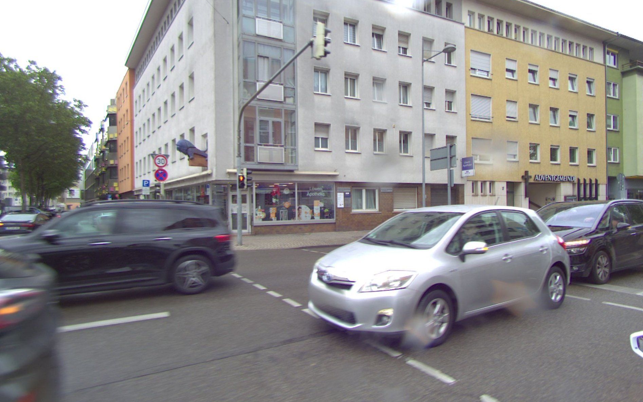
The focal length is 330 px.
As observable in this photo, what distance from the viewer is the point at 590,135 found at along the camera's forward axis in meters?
29.3

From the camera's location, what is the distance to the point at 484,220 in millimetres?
4582

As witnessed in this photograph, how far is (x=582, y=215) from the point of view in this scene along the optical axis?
28.8 ft

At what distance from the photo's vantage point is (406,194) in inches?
834

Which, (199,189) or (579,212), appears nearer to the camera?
(579,212)

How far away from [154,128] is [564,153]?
33.9 meters

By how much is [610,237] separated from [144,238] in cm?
913

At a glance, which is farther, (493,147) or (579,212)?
(493,147)

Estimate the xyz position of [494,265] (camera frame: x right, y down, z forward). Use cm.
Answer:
(222, 79, 426)

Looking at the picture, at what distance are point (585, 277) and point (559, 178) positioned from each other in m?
25.7

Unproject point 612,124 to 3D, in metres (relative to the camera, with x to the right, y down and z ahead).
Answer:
(27.02, -6.81, 30.95)

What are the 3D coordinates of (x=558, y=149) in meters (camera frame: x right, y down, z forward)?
(19.41, -4.03, 27.34)

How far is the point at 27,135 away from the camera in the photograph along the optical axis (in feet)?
134

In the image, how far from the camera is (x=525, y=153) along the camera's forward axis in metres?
25.7

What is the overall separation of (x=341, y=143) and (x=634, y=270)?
13419mm

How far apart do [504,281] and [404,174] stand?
16787 mm

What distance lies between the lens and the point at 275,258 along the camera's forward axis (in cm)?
1193

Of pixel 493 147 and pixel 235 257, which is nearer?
pixel 235 257

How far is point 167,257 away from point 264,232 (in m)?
11.4

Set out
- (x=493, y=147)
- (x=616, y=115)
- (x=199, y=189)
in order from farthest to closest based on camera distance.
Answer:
(x=616, y=115)
(x=493, y=147)
(x=199, y=189)

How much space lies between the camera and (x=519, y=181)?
1000 inches

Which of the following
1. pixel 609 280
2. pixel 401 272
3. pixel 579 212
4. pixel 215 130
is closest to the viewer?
pixel 401 272

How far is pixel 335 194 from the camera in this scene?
18.9 metres
